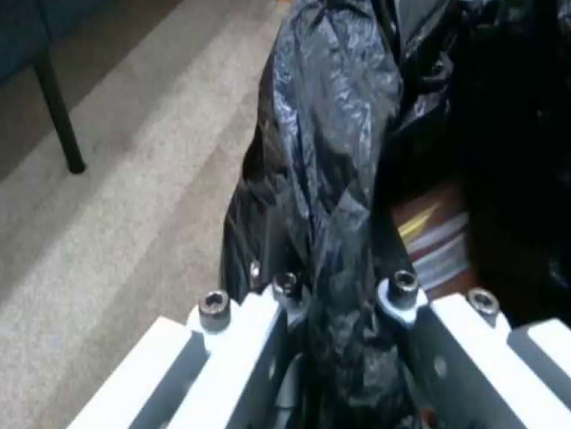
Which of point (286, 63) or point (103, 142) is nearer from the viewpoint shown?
point (286, 63)

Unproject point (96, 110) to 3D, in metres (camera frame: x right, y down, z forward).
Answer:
(-0.388, -0.161, 0.740)

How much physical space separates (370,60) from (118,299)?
0.51 meters

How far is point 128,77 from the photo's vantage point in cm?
80.6

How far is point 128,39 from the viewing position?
88.4 centimetres

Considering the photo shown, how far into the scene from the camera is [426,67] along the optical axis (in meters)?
0.14

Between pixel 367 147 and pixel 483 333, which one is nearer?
pixel 483 333

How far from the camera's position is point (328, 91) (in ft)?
0.37

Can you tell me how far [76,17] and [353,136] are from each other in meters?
0.59

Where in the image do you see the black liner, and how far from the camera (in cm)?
(347, 155), 10.2 cm

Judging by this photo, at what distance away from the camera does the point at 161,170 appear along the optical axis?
0.67 m

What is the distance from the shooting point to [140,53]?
859 millimetres

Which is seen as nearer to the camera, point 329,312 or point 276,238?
point 329,312

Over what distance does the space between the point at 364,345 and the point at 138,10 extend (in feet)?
3.48

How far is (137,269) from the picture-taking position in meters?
0.56

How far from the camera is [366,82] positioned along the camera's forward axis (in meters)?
0.11

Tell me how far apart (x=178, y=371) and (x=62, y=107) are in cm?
63.1

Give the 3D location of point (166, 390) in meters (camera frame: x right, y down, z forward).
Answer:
(-0.024, 0.027, 0.074)
